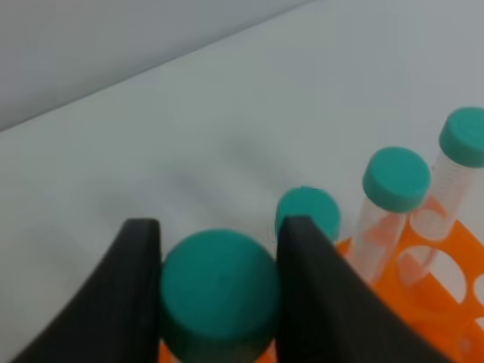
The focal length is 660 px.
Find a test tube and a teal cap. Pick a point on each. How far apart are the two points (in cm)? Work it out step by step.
Test tube: pixel (398, 177), depth: about 23.6 cm
Teal cap: pixel (236, 325), depth: about 10.2 cm
Offset in the image plane: about 6.5 cm
Depth offset = 23.6 - 10.2 = 13.4 cm
Total distance = sqrt(offset in the image plane^2 + depth offset^2) = sqrt(6.5^2 + 13.4^2) = 14.9 cm
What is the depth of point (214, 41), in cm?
50.8
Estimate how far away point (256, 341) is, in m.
0.102
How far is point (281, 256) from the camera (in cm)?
11.2
